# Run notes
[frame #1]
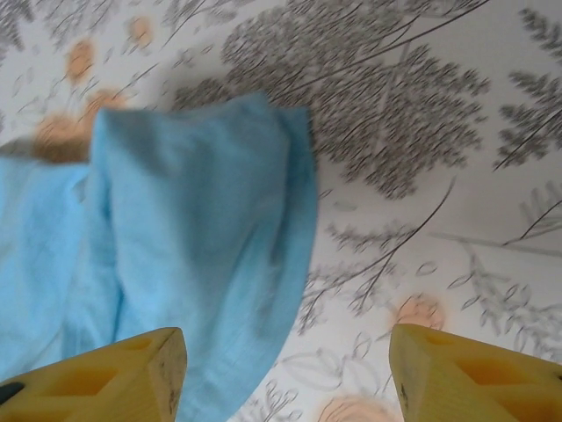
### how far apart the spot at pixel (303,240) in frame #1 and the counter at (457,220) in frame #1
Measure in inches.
2.3 in

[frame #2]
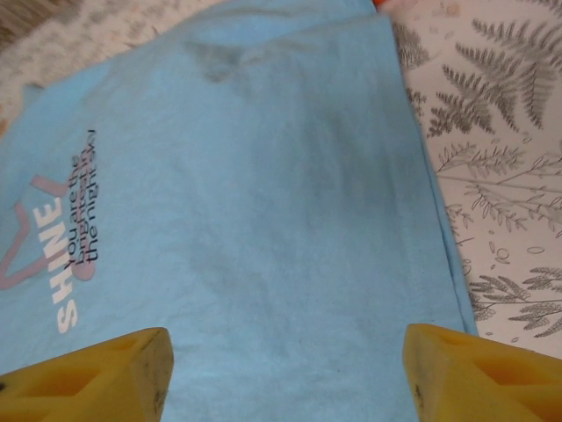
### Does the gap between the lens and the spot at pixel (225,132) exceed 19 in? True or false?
False

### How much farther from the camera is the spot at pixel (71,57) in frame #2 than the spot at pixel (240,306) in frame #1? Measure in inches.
11.9 in

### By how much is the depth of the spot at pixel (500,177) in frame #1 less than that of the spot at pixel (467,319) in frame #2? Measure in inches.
3.2 in

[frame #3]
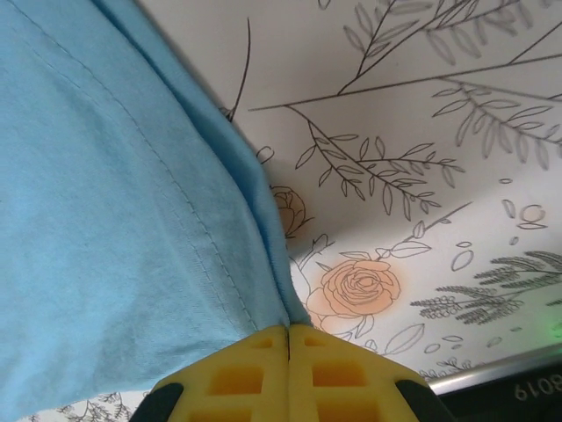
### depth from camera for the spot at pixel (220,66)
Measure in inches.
3.5 in

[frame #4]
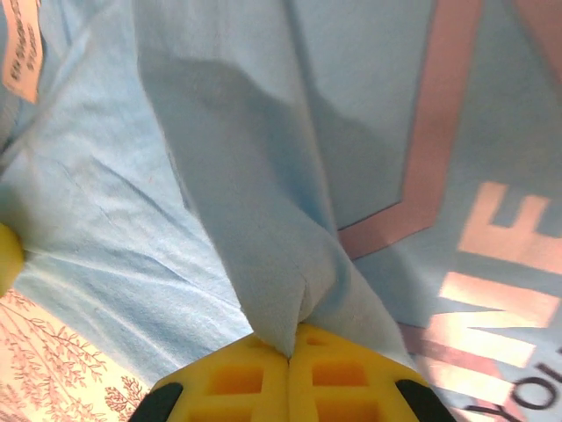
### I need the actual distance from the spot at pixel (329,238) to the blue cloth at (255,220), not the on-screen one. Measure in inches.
0.9 in

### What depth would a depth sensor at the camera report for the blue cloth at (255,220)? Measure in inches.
3.9 in

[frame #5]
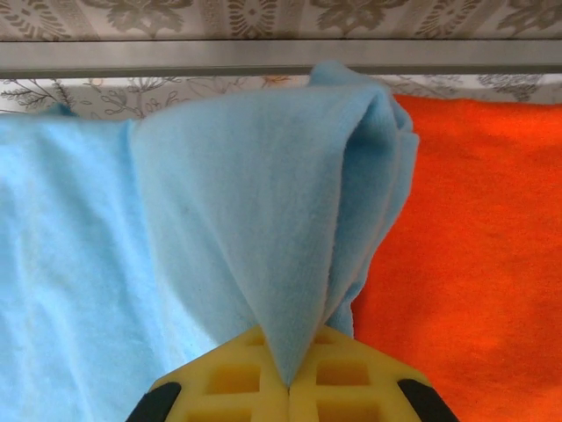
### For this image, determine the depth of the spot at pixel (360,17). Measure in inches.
9.4 in

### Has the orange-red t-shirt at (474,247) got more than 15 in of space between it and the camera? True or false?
False

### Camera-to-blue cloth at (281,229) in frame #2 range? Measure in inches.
10.5 in

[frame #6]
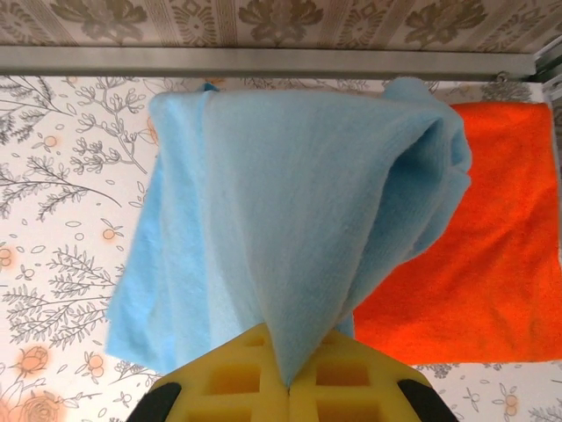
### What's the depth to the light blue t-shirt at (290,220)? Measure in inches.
3.4 in

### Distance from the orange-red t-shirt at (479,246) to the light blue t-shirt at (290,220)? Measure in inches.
9.6 in

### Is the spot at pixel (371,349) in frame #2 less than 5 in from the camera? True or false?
False

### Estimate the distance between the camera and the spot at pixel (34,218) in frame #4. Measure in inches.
5.8 in

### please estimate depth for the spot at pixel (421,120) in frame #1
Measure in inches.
5.1 in

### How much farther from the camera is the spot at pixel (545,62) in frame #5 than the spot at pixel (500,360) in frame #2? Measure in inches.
7.9 in

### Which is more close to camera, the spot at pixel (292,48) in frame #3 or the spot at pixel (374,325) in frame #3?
The spot at pixel (292,48) in frame #3

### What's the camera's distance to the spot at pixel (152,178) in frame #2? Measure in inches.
12.7 in

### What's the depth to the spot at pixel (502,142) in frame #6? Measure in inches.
11.0 in

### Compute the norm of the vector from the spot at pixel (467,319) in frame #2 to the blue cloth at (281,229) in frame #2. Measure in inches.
5.4 in

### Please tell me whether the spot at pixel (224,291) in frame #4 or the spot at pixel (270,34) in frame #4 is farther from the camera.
The spot at pixel (224,291) in frame #4

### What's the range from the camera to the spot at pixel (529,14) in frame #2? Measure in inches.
8.9 in

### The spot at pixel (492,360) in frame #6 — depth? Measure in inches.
10.6 in

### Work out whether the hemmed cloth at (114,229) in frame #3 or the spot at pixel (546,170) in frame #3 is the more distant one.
The hemmed cloth at (114,229) in frame #3

